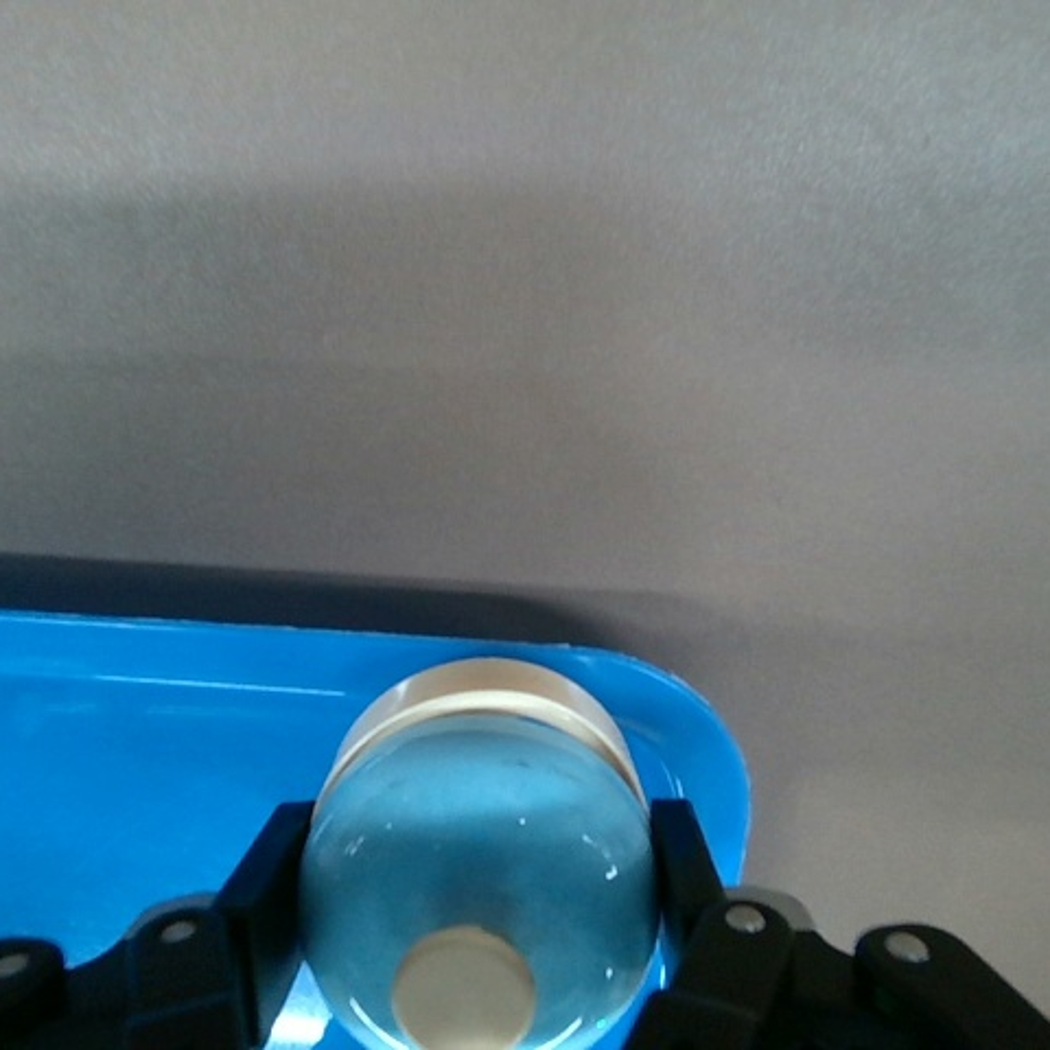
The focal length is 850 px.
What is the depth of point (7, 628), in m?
0.159
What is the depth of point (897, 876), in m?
0.207
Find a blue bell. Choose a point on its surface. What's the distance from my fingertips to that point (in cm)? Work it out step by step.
Where the fingertips would meet: pixel (482, 836), depth ≈ 16.4 cm
Blue bell: pixel (477, 856), depth ≈ 12.0 cm
Ahead = object depth - fingertip depth = 12.0 - 16.4 = -4.4 cm
Right of the fingertips ≈ 0.2 cm
Down from the fingertips ≈ -1.3 cm
Straight-line distance = √(ahead² + right² + down²) = √((-4.4)² + 0.2² + (-1.3)²) = 4.6 cm
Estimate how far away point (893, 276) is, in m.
0.160
